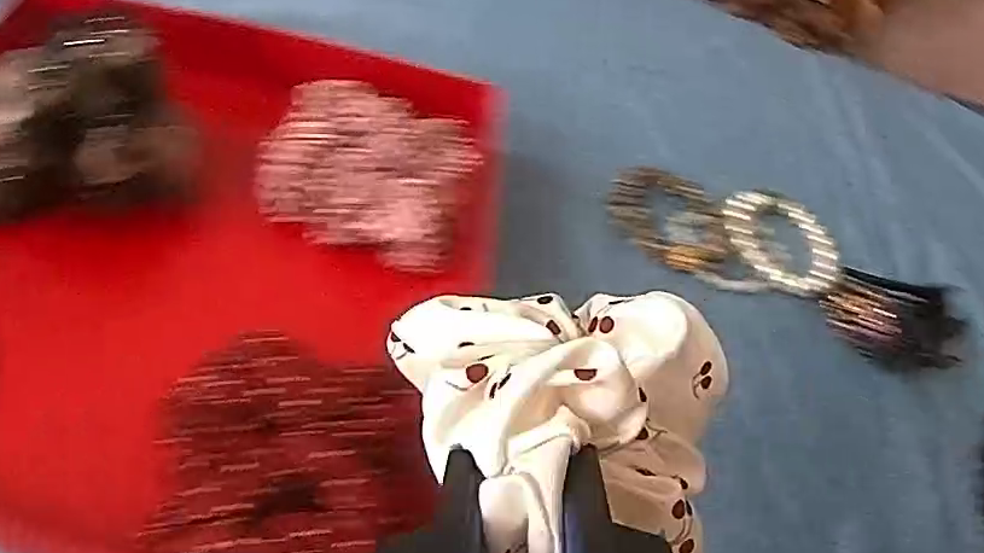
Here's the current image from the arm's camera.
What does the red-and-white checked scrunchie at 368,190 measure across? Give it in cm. Approx. 8.2 centimeters
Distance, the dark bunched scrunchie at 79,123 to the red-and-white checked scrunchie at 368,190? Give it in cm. Approx. 11.2 centimeters
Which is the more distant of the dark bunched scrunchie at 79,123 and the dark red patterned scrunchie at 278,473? The dark bunched scrunchie
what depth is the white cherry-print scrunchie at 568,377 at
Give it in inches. Approx. 4.7 inches
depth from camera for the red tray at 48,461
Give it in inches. Approx. 7.6 inches
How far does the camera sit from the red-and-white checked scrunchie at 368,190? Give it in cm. Approx. 26.8 centimeters
